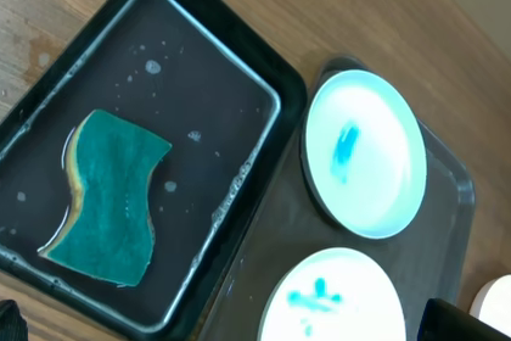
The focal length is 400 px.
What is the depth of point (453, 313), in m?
0.08
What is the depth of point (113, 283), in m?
0.29
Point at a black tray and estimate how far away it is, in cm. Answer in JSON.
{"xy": [187, 72], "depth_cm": 34.8}
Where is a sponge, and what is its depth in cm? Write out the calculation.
Pixel: (111, 199)
Endpoints: (88, 275), (132, 123)
Apparent span = √((132 − 88)² + (275 − 123)²) = 158 px
True span ≈ 11.2 cm
Distance = focal length × true span / apparent span = 400 × 11.2 / 158 = 28.4 cm
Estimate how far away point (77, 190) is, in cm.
27.7
